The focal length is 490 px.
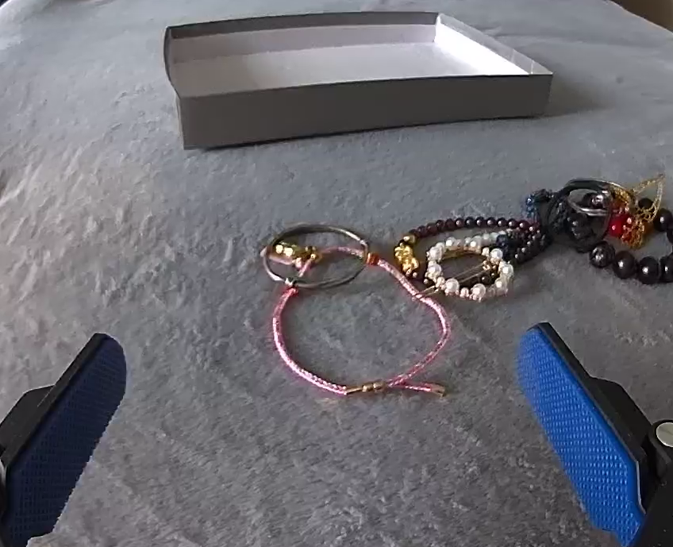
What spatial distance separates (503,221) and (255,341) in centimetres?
14.2

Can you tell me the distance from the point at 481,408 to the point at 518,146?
0.738 ft

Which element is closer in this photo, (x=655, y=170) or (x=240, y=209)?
(x=240, y=209)

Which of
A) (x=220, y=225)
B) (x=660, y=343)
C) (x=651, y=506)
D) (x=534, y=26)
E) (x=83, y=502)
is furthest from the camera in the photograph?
(x=534, y=26)

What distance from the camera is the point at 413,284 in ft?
0.710

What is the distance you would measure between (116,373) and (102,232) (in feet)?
0.472

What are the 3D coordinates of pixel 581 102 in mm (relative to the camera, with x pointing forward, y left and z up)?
(404, -236, 155)

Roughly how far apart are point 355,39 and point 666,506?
19.16 inches

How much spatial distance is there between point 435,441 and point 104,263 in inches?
6.33

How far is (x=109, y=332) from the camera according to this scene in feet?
0.590

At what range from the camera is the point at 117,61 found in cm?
41.3

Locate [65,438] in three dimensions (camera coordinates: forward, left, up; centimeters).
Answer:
(7.9, 5.1, -3.3)

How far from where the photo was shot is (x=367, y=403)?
0.166 metres

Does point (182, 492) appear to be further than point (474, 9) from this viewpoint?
No

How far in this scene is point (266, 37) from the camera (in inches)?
16.79

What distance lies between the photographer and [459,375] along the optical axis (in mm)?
177

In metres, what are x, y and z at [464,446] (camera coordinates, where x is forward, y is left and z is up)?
(0.153, -0.042, -0.059)

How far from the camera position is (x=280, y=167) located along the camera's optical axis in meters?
0.282

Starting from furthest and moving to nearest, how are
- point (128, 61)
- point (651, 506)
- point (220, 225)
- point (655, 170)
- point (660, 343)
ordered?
point (128, 61) → point (655, 170) → point (220, 225) → point (660, 343) → point (651, 506)

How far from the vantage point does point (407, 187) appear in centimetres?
27.3

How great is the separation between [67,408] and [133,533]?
0.066m

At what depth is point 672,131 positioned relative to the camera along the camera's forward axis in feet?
1.237

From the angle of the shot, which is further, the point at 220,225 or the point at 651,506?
the point at 220,225
